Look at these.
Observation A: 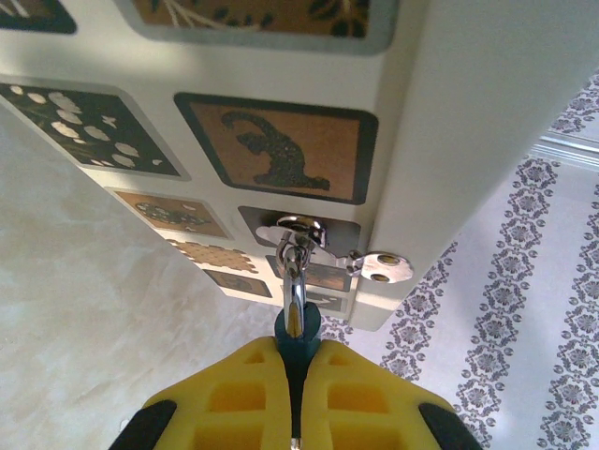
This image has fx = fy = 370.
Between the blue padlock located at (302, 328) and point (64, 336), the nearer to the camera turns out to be the blue padlock located at (302, 328).
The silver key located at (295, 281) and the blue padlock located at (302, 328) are 0.011 m apart.
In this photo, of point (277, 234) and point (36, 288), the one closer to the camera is point (277, 234).
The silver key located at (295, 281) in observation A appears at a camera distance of 0.079 m.
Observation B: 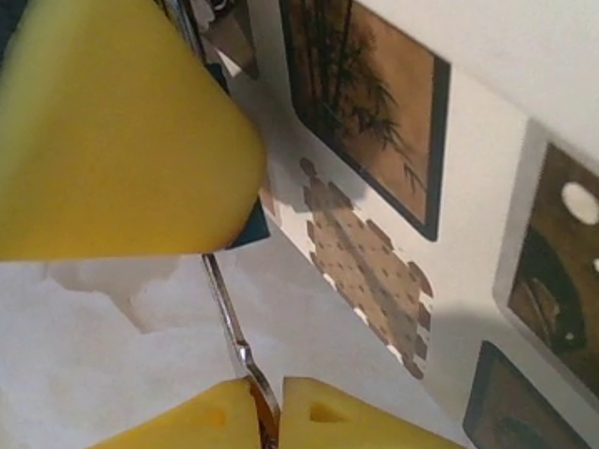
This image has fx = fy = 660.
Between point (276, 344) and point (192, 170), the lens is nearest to point (192, 170).
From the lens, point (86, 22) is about 0.059 m away.
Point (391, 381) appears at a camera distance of 0.155 m.
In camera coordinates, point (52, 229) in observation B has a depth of 0.064 m.
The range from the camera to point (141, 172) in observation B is 0.070 m.
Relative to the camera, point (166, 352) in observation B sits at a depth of 0.164 m.
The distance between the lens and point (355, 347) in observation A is 0.666 m.
